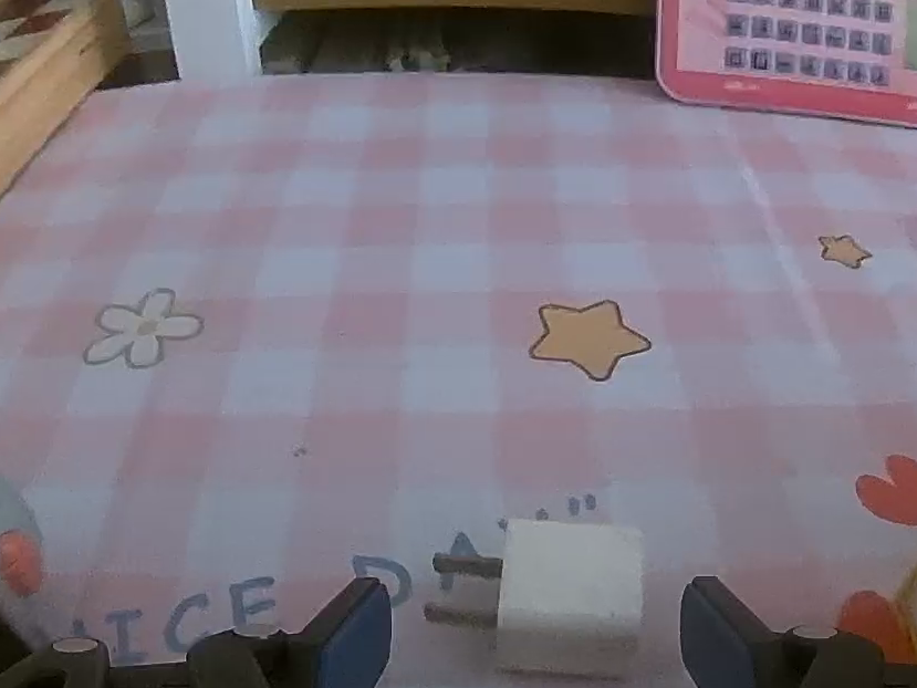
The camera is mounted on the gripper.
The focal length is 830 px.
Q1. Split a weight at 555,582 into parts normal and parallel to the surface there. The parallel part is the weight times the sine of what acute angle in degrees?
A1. 7

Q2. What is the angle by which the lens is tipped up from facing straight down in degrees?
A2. 47

